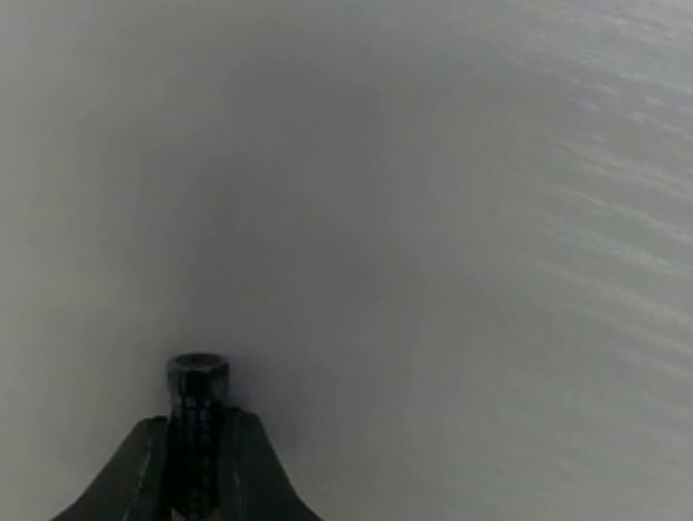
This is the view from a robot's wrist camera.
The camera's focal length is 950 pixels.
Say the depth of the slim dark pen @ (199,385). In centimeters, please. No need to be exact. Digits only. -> 14
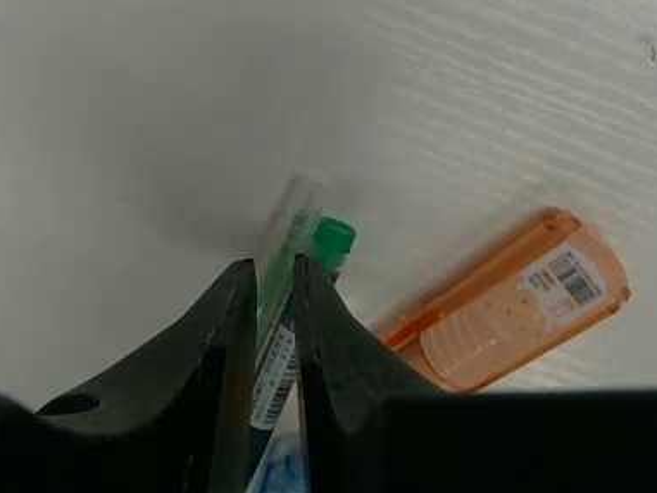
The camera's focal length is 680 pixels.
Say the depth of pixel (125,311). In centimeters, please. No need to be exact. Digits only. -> 18
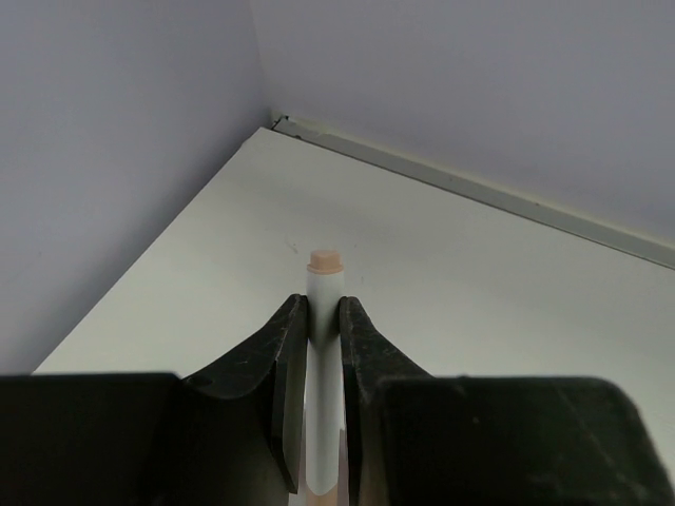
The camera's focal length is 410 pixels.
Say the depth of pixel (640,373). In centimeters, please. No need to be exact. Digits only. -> 32
